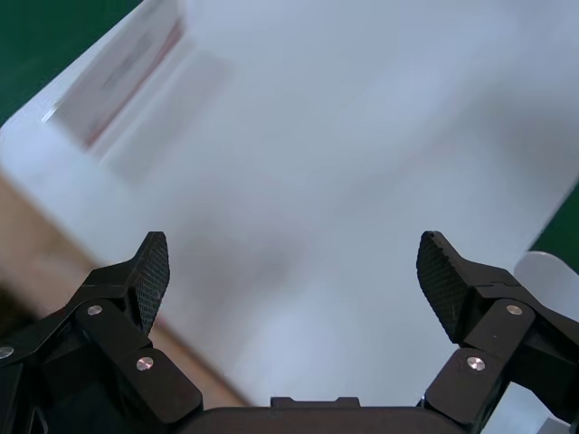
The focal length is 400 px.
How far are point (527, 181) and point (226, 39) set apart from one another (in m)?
0.451

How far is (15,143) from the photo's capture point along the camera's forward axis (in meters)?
0.435

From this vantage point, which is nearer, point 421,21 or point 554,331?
point 554,331

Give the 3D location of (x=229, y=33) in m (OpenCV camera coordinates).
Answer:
(-0.078, -0.234, 0.500)

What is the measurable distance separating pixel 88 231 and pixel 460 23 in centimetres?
56.7

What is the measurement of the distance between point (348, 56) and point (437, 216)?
24.3 cm

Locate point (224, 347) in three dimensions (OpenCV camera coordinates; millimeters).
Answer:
(-78, 156, 464)

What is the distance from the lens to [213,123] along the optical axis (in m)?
0.486

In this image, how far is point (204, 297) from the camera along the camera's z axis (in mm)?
465

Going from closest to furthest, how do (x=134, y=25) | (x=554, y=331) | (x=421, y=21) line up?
(x=554, y=331) < (x=134, y=25) < (x=421, y=21)

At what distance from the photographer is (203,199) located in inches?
18.69

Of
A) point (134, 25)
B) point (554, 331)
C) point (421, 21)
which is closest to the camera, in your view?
point (554, 331)

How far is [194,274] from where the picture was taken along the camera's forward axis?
1.524ft

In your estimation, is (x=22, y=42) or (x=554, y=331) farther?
(x=22, y=42)

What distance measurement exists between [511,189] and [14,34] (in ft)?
2.562

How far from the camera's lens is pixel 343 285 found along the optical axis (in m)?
0.502

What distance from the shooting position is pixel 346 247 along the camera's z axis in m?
0.507

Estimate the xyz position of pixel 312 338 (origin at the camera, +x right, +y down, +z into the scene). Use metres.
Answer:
(0.027, 0.150, 0.487)

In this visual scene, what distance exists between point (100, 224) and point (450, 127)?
1.546 ft

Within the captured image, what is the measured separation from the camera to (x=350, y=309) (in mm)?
501

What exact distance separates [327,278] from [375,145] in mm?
187

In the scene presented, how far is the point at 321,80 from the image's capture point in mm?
520

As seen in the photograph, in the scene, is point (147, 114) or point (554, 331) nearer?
point (554, 331)
